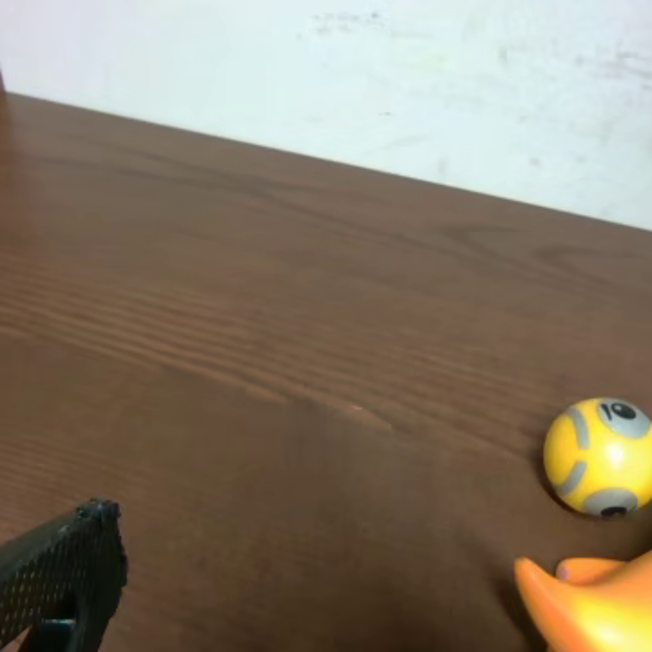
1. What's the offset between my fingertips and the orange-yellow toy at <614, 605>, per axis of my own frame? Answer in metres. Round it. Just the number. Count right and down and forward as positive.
0.08, 0.10, 0.07
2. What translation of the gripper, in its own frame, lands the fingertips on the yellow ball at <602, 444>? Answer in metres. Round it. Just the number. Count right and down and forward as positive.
0.10, 0.10, 0.15
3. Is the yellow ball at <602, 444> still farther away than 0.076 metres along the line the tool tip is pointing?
yes
